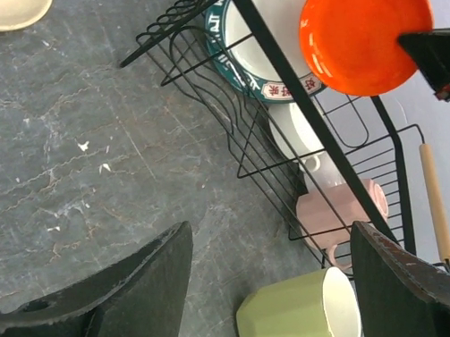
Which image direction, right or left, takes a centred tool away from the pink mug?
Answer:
left
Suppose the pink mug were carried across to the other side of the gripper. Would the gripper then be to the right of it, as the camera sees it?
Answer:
yes
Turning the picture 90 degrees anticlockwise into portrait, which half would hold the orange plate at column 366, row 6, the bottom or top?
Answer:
top
